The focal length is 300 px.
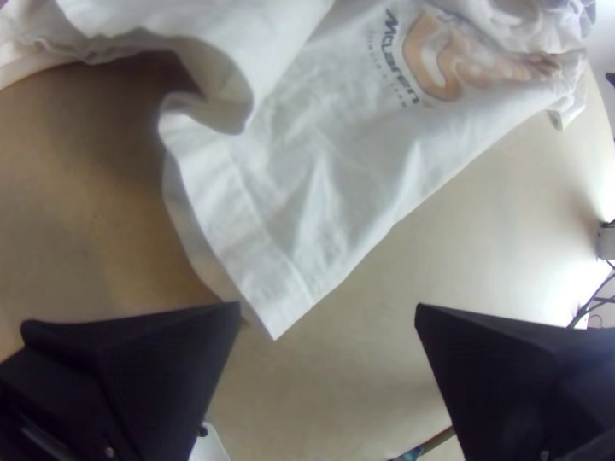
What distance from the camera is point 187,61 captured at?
101mm

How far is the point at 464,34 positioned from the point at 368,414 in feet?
1.01

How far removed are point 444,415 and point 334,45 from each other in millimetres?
312

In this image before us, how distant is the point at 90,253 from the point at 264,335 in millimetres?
114

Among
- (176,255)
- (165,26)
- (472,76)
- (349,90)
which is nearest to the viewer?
(165,26)

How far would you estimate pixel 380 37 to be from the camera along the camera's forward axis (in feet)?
0.57

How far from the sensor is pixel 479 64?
0.630ft

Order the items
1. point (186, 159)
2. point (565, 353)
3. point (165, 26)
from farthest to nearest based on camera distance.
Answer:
point (186, 159), point (165, 26), point (565, 353)

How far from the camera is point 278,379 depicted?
0.17 metres

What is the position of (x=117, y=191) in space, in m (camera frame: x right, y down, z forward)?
(-0.107, -0.022, 0.140)

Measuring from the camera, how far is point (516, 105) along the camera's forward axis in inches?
8.10

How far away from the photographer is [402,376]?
19.0 cm

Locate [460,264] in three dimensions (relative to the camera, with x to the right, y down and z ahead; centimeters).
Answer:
(11.9, 2.6, 20.7)

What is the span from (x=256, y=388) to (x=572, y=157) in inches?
18.78

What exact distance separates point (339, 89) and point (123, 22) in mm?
139

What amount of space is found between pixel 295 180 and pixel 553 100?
32.3 cm

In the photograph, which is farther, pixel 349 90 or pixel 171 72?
pixel 349 90

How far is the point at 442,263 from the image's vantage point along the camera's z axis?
0.20m

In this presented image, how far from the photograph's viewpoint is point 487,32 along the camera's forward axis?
19.8 cm

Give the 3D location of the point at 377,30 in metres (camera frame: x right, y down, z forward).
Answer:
(0.045, -0.137, 0.163)

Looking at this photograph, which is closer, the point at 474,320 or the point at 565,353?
the point at 565,353

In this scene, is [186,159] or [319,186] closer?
[186,159]

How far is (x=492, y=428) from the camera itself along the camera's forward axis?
5.2 cm
